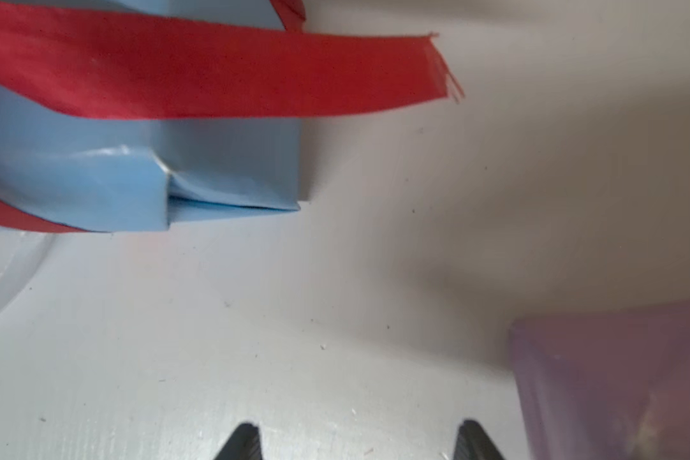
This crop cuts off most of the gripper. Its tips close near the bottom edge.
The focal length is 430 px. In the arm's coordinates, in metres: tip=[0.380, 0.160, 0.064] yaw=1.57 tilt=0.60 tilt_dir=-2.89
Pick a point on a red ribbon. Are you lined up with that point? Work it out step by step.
Red ribbon: pixel (161, 66)
Where the gripper would land if lowered straight down: (381, 378)
Offset right in the picture ≈ -0.034 m
Offset up in the picture ≈ 0.074 m
Picture right, in the arm's axes = (cos(yaw), sin(yaw)) = (cos(1.57), sin(1.57)) = (0.001, 1.000)
Picture up, in the arm's axes = (-sin(yaw), cos(yaw)) = (-1.000, 0.001)
Move = offset right × picture right + offset up × picture up = -0.034 × (0.001, 1.000) + 0.074 × (-1.000, 0.001) = (-0.074, -0.034) m
New position = tip + move = (0.380, 0.160) + (-0.074, -0.034) = (0.306, 0.126) m
Length of the move = √((-0.074)² + (-0.034)²) = 0.081 m
Lined up (within 0.02 m)? 0.081 ≥ 0.02, so no
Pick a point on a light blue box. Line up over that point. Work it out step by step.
Light blue box: pixel (92, 164)
Where the gripper would land if lowered straight down: (381, 378)
Offset right in the picture ≈ -0.051 m
Offset up in the picture ≈ 0.057 m
Picture right, in the arm's axes = (cos(yaw), sin(yaw)) = (cos(1.57), sin(1.57)) = (0.001, 1.000)
Picture up, in the arm's axes = (-sin(yaw), cos(yaw)) = (-1.000, 0.001)
Move = offset right × picture right + offset up × picture up = -0.051 × (0.001, 1.000) + 0.057 × (-1.000, 0.001) = (-0.057, -0.051) m
New position = tip + move = (0.380, 0.160) + (-0.057, -0.051) = (0.323, 0.109) m
Length of the move = √((-0.057)² + (-0.051)²) = 0.076 m
Lined up to begin with (within 0.02 m)? 0.076 ≥ 0.02, so no
